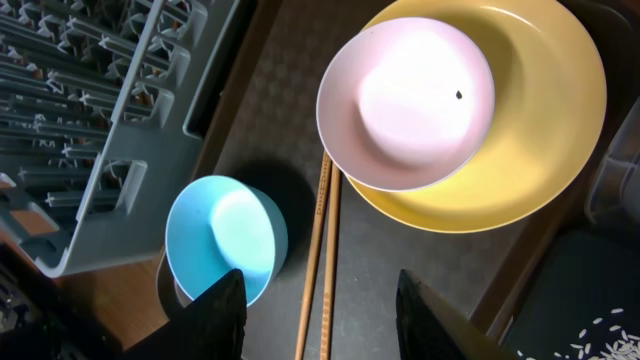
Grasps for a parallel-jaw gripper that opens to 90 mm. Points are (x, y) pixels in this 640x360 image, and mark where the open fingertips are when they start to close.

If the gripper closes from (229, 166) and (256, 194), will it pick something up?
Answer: No

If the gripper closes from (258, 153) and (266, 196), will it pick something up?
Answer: No

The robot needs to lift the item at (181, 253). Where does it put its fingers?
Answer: [[199, 172], [227, 211]]

